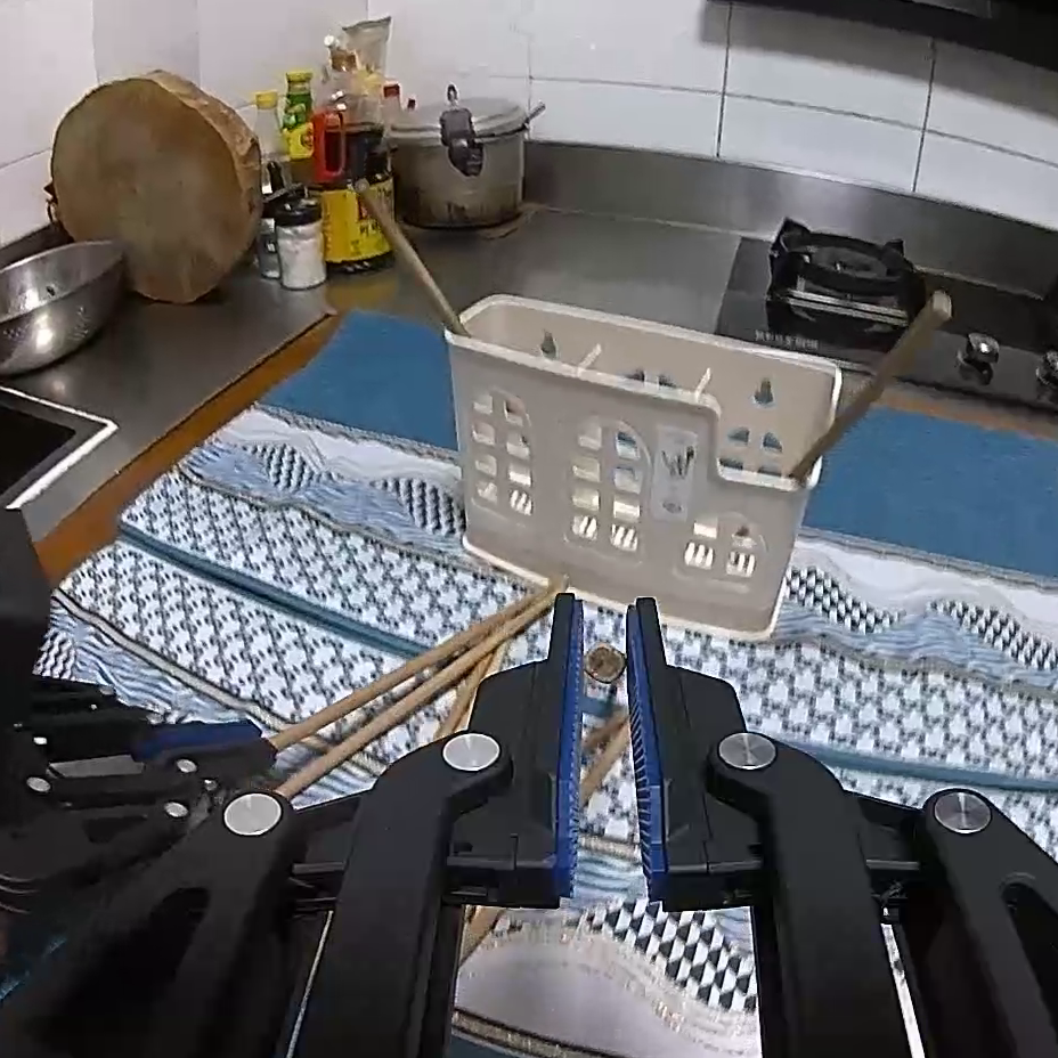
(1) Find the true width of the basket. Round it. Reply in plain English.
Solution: The basket is approximately 7 inches in width.
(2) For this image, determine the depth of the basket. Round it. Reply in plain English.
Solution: The camera is separated from the basket by 13 inches.
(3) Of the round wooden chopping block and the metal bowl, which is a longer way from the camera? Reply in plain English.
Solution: Between the metal bowl and the round wooden chopping block, the one that lies farther from the camera is the round wooden chopping block.
